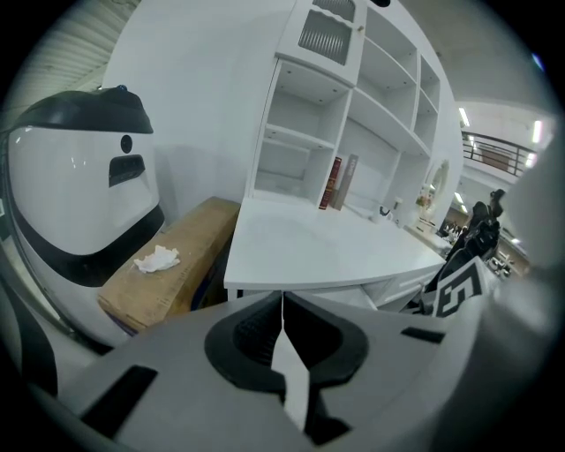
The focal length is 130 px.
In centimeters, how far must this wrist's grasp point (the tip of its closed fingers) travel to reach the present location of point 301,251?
14.5

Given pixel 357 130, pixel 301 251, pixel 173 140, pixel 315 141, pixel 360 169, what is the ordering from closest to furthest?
pixel 301 251, pixel 315 141, pixel 173 140, pixel 357 130, pixel 360 169

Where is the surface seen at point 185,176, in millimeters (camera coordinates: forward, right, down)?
(606, -518, -268)

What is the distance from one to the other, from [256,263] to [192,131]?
2.417 feet

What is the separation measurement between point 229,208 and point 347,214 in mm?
551

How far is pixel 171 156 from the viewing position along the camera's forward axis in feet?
1.77

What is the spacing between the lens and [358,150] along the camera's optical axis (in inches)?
27.09

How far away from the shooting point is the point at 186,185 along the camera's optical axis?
2.071ft

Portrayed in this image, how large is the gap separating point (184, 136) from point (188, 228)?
532mm

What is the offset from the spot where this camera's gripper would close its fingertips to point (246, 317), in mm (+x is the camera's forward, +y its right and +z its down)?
(-48, -27, -4)

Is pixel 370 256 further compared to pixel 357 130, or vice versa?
pixel 357 130

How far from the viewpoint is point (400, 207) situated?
0.75 m

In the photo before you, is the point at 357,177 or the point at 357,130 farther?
the point at 357,177

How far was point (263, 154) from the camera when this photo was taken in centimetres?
61.9

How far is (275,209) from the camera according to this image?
0.42 metres

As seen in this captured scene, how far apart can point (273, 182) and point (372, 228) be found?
1.736ft

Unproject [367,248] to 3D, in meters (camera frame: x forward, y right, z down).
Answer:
(0.332, 0.239, 0.064)

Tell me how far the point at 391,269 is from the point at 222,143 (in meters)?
0.82

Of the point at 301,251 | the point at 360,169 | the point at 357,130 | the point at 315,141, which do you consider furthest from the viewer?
the point at 360,169

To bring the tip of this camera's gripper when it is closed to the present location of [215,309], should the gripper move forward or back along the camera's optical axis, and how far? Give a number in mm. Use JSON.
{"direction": "back", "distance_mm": 41}

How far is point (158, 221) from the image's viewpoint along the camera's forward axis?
46.5 centimetres

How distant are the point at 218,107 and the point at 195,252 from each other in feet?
2.21

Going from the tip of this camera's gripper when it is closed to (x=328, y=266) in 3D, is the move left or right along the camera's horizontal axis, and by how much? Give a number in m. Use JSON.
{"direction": "right", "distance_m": 0.077}

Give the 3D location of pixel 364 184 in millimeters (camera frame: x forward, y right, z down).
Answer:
(803, 559, -278)

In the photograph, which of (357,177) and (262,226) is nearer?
(262,226)

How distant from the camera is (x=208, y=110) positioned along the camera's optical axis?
0.48 meters

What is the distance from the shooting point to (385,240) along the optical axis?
436mm
